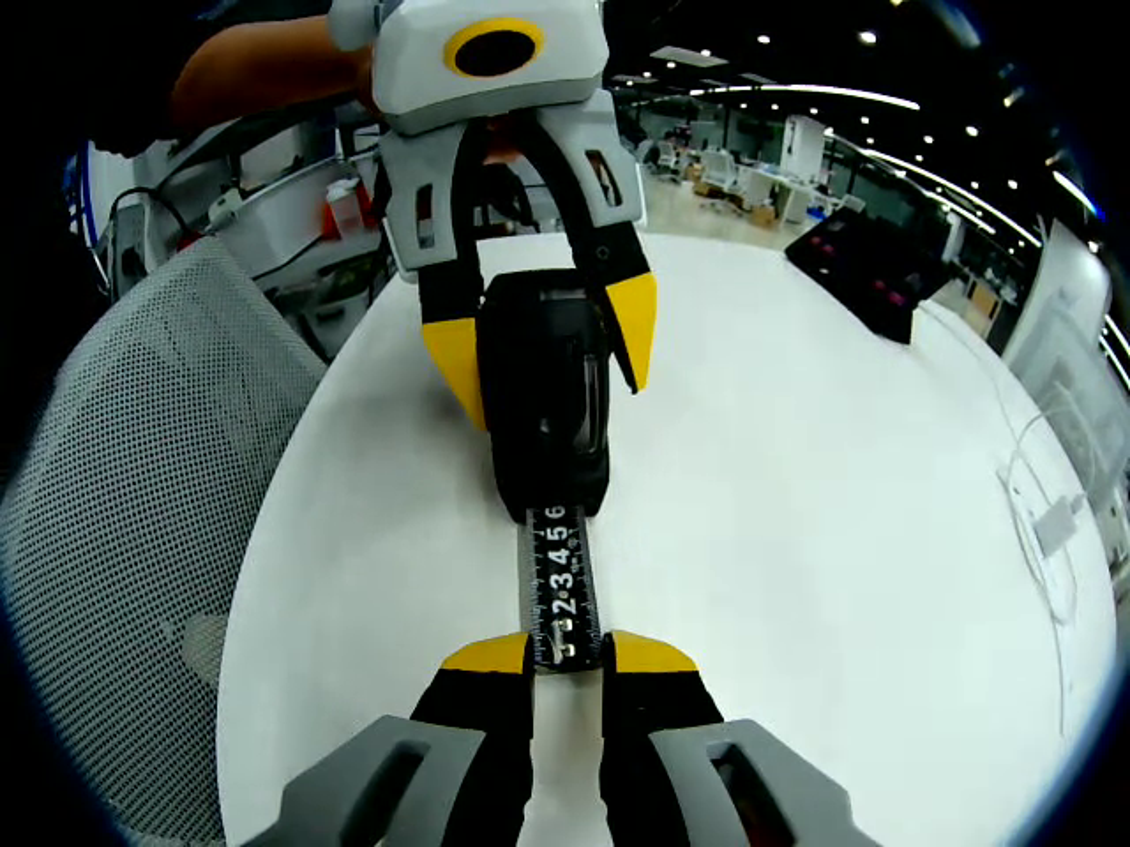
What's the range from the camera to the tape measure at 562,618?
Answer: About 4.7 inches.
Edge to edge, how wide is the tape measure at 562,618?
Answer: 0.9 inches, roughly.
